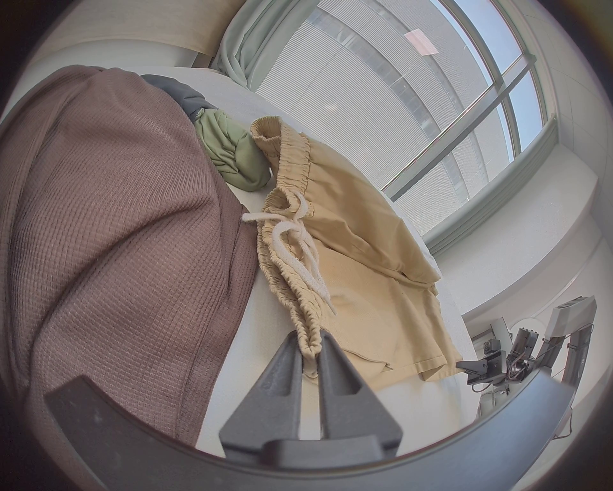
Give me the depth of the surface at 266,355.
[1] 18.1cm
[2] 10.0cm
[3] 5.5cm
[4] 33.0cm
2
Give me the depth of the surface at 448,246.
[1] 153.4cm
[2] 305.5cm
1
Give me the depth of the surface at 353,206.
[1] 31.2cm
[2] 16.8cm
2
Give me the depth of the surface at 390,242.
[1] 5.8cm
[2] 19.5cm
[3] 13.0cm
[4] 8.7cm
2
